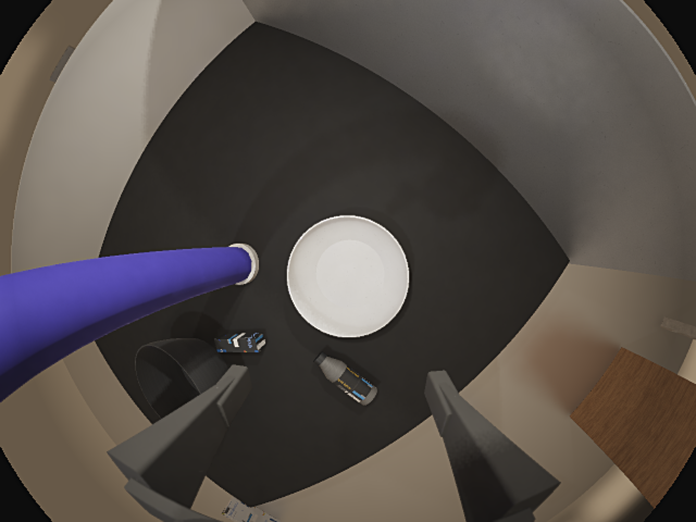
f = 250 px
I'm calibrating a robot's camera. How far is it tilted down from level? 82 degrees.
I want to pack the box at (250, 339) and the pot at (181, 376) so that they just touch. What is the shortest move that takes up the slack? 2.5 cm.
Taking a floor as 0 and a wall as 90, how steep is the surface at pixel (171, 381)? 74 degrees.
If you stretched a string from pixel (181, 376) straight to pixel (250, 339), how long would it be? 33.7 cm.
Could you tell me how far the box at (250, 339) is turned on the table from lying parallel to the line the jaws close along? 9 degrees.
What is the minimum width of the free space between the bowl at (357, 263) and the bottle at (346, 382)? 6.4 cm.
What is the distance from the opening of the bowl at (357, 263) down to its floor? 5.7 cm.
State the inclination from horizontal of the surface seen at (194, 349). 77 degrees.
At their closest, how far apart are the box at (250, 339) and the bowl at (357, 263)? 13.3 cm.
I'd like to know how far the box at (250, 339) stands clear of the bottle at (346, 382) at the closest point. 12.0 cm.
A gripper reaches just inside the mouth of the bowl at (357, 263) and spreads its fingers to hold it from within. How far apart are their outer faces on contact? 21.3 cm.
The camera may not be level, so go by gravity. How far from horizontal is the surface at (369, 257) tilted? 0 degrees.
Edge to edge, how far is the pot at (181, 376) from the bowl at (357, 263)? 26.3 cm.
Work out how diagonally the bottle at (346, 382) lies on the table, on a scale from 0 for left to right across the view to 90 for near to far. 40 degrees.
